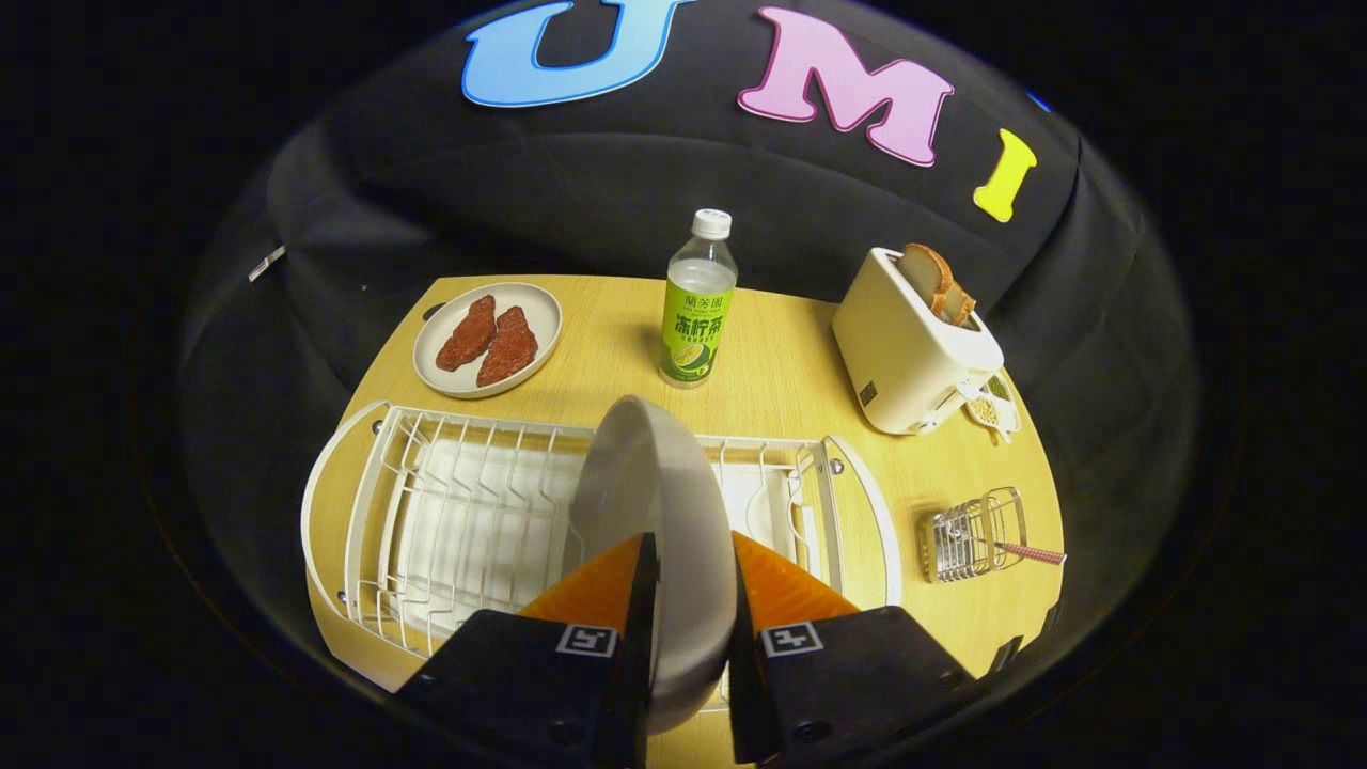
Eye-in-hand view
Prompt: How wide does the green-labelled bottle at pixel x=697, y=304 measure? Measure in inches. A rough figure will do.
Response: Best guess: 2 in.

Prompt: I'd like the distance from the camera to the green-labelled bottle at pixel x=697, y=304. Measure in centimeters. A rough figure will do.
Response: 28 cm, roughly.

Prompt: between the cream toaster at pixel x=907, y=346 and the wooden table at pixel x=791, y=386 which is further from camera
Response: The wooden table, it's more distant.

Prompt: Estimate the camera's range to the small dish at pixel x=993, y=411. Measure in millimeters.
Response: About 388 mm from the camera.

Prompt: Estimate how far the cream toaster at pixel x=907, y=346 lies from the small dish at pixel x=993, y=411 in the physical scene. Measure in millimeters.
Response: It's about 269 mm.

